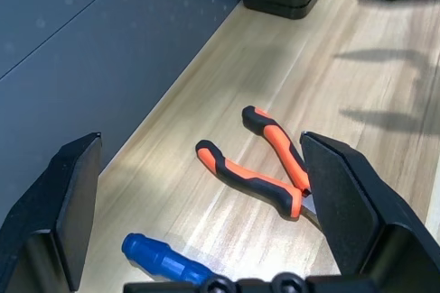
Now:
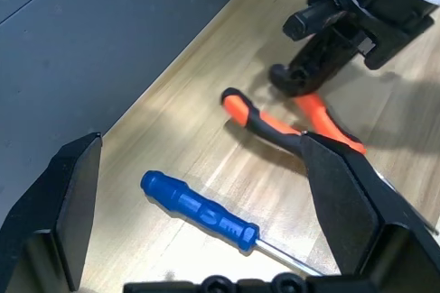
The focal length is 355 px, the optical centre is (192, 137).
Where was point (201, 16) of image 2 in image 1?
[173, 69]
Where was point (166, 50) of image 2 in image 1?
[140, 106]
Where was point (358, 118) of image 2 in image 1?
hidden
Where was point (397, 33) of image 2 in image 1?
moved
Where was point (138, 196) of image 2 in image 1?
[120, 261]
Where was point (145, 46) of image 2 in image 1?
[118, 105]
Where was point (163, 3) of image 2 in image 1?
[134, 62]
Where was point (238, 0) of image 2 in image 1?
[207, 50]
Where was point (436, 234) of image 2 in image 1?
hidden
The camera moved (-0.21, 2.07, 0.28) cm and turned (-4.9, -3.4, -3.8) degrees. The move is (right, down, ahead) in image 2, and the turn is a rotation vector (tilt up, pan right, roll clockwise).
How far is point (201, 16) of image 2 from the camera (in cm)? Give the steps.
Same point in image 1: (173, 69)
Lens distortion: small
Without the rotation = (173, 69) rotated by (4.9, 3.4, 3.8) degrees = (200, 37)
Parallax in y = 37 - 16 = 21 px
Pixels from centre = 37 - 137 = -100 px
Depth = (focal length * move down - pixels from centre * move ahead) / parallax = (355 * 2.07 - (-100) * 0.28) / 21 = (734.85 - (-28)) / 21 = 762.85 / 21 = 36.3 cm
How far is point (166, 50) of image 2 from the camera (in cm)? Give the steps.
Same point in image 1: (140, 106)
Lens distortion: small
Without the rotation = (140, 106) rotated by (4.9, 3.4, 3.8) degrees = (164, 73)
Parallax in y = 73 - 50 = 23 px
Pixels from centre = 73 - 137 = -64 px
Depth = (focal length * move down - pixels from centre * move ahead) / parallax = (355 * 2.07 - (-64) * 0.28) / 23 = (734.85 - (-17.92)) / 23 = 752.77 / 23 = 32.7 cm
